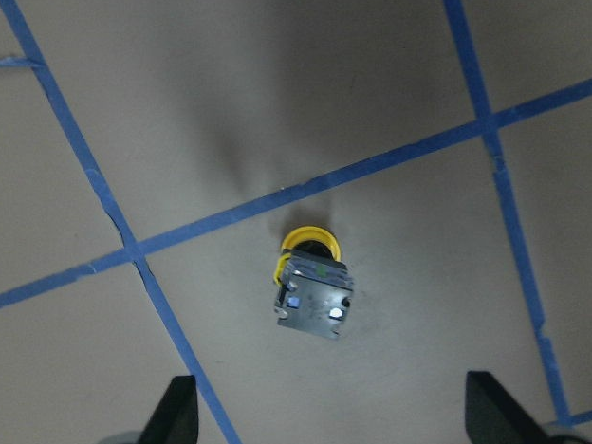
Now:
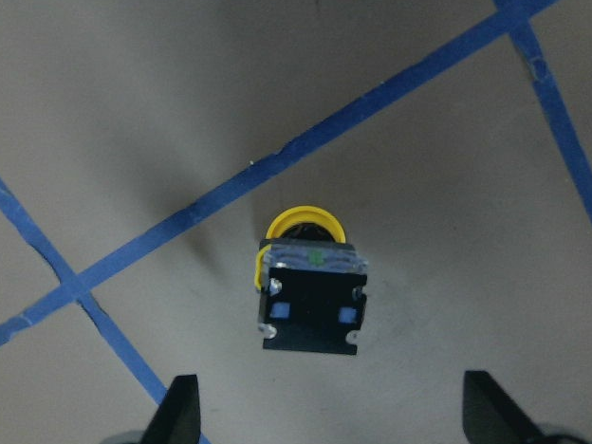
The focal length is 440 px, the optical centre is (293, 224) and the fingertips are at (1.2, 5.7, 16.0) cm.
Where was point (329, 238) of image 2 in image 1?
[329, 256]
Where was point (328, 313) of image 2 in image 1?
[324, 310]
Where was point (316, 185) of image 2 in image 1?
[326, 213]
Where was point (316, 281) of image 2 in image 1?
[319, 288]
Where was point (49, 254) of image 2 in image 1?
[120, 223]
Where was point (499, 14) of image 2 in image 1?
[477, 122]
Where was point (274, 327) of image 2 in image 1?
[286, 312]
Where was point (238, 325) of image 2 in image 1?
[250, 302]
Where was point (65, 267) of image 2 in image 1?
[130, 235]
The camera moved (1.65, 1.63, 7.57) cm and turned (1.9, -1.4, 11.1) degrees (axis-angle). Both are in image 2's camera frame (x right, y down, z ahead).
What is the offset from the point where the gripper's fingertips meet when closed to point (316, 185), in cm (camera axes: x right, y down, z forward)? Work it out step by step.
Match in image 1: (326, 213)
Lens distortion: small
Corrected for the turn = (326, 213) rotated by (-1.9, 1.4, -11.1) degrees = (335, 220)
Parallax in y = 220 − 185 = 35 px
Pixels from centre = 220 − 224 = -4 px
Depth = (focal length × move down − pixels from centre × move ahead) ÷ parallax = (440 × 1.63 − (-4) × 7.57) ÷ 35 = (717.2 − (-30.28)) ÷ 35 = 747.48 ÷ 35 = 21.4 cm
Right of the camera = (x − centre x) × depth ÷ focal length = (316 − 293) × 21.4 ÷ 440 = 1.1 cm
Down from the camera = (y − centre y) × depth ÷ focal length = (185 − 224) × 21.4 ÷ 440 = -1.9 cm
Offset = (right, down, depth) − fingertips = (1.1, -1.9, 21.4) − (1.2, 5.7, 16.0) = (-0.1, -7.6, 5.4) cm
Between the fingers? no
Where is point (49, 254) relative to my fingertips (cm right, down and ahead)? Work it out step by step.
Match in image 1: (120, 223)
Lens distortion: small
Corrected for the turn = (120, 223) rotated by (-1.9, 1.4, -11.1) degrees = (136, 270)
Parallax in x = 136 − 49 = 87 px
Pixels from centre = 136 − 293 = -157 px
Depth = (focal length × move right − pixels from centre × move ahead) ÷ parallax = (440 × 1.65 − (-157) × 7.57) ÷ 87 = (726 − (-1188.49)) ÷ 87 = 1914.49 ÷ 87 = 22.0 cm
Right of the camera = (x − centre x) × depth ÷ focal length = (49 − 293) × 22.0 ÷ 440 = -12.2 cm
Down from the camera = (y − centre y) × depth ÷ focal length = (254 − 224) × 22.0 ÷ 440 = 1.5 cm
Offset = (right, down, depth) − fingertips = (-12.2, 1.5, 22.0) − (1.2, 5.7, 16.0) = (-13.4, -4.2, 6.0) cm
Between the fingers? no
